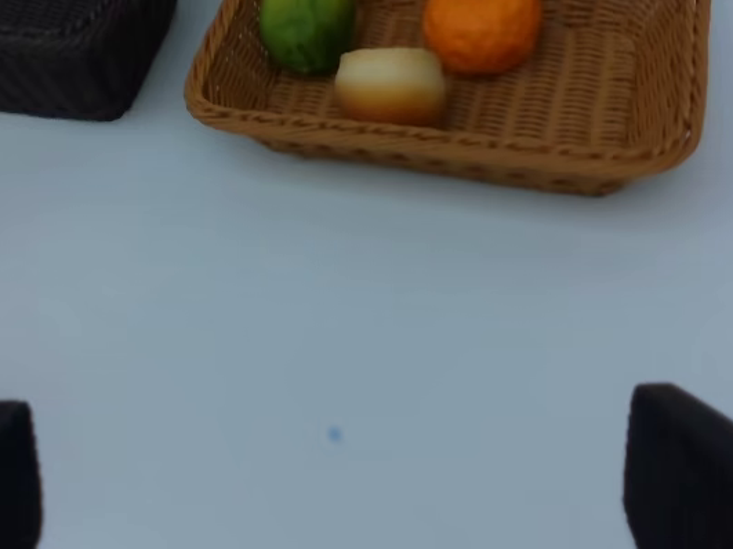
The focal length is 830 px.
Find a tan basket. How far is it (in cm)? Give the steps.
Location: (443, 153)
Edges: (201, 45), (708, 64)
Span in pixels = √((708 - 201)² + (64 - 45)²) = 507 px
True span ≈ 29.7 cm
Depth = focal length × true span / span in pixels = 830 × 29.7 / 507 = 48.6 cm
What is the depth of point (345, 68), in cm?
49.1
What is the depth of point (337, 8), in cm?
53.9
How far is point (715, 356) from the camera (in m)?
0.433
